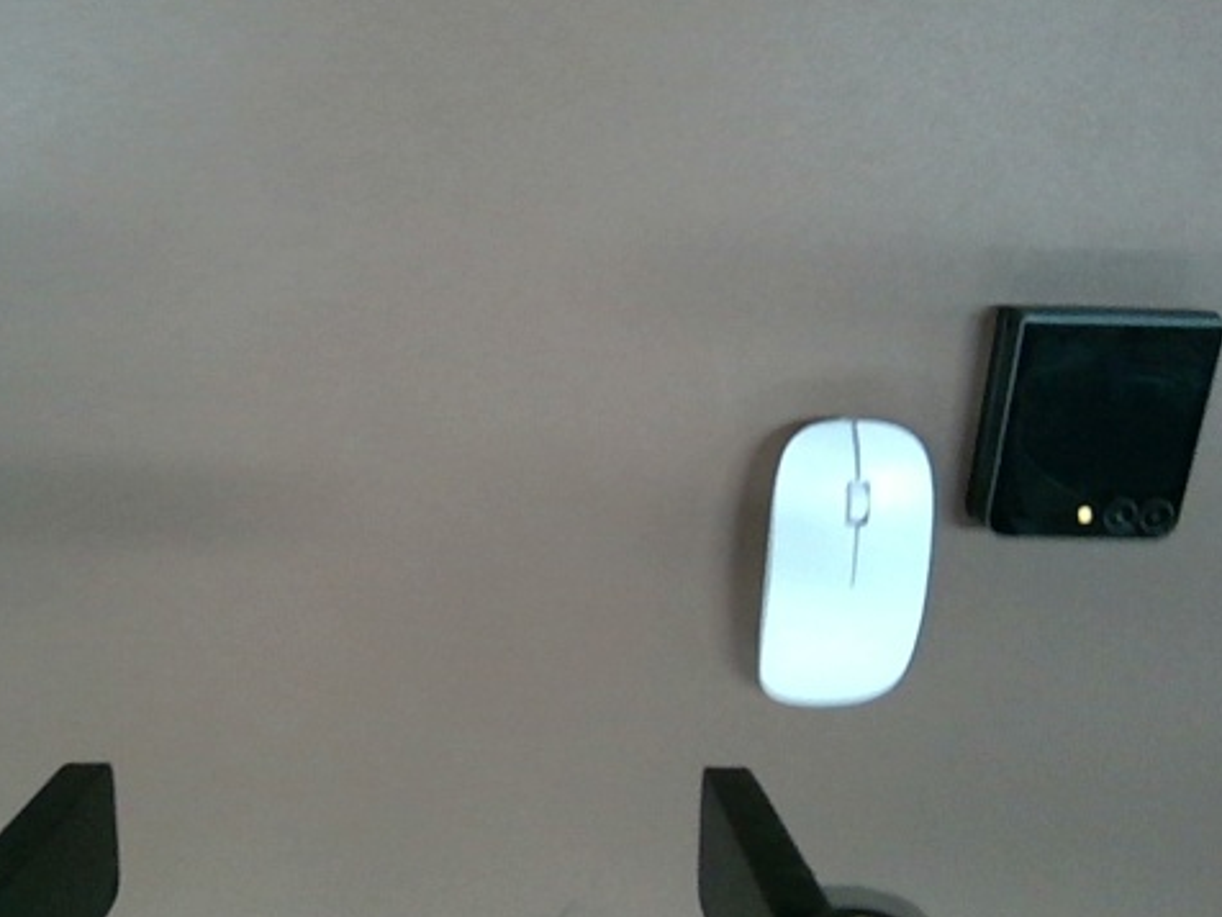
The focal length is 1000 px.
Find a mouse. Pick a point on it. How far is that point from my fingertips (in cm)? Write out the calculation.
Where the fingertips would meet: pixel (407, 821), depth ~ 16.4 cm
Mouse: pixel (853, 509), depth ~ 34.5 cm
Forward = object depth - fingertip depth = 34.5 - 16.4 = 18.1 cm
Right of the fingertips ~ 14.4 cm
Down from the fingertips ~ -4.0 cm
Total distance = sqrt(forward**2 + right**2 + down**2) = sqrt(18.1**2 + 14.4**2 + (-4.0)**2) = 23.5 cm
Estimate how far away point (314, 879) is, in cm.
41.6
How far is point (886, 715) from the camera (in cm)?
39.4
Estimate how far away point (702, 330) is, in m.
0.353
